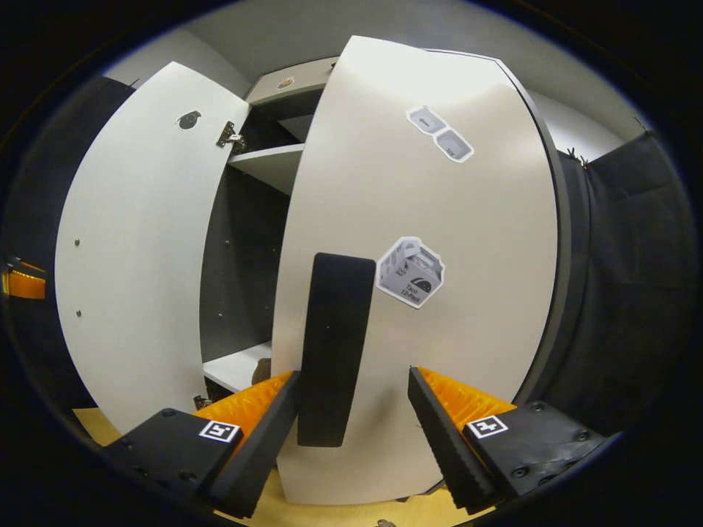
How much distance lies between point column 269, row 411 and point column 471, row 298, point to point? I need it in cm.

I get 15.4 cm.

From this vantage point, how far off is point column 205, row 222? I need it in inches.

I'd estimate 13.3 in.

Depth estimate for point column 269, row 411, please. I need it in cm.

Close to 8.5 cm.

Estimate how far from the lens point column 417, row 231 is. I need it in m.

It's roughly 0.156 m from the lens.

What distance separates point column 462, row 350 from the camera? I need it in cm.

Close to 15.2 cm.

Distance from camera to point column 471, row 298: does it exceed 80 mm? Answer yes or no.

Yes

